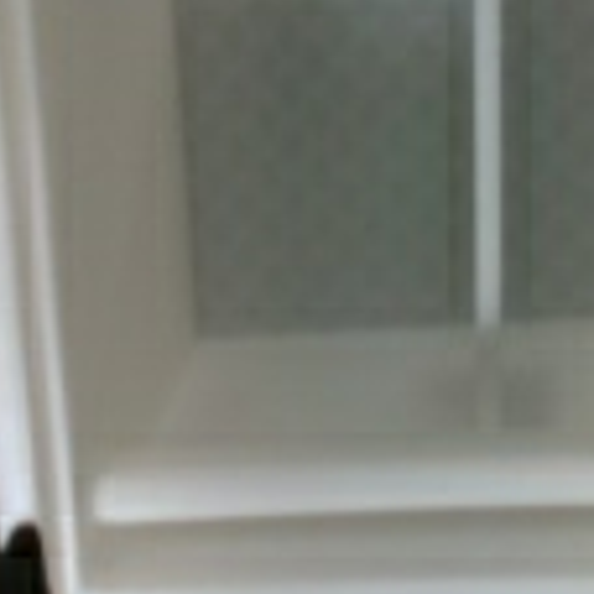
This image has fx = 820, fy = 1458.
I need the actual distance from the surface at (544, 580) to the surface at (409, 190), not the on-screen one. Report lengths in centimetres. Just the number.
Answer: 6.5
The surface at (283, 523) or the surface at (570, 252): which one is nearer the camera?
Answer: surface at (283, 523)
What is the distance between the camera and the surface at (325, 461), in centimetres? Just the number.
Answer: 13.1
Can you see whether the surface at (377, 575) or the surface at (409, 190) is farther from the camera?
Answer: surface at (409, 190)
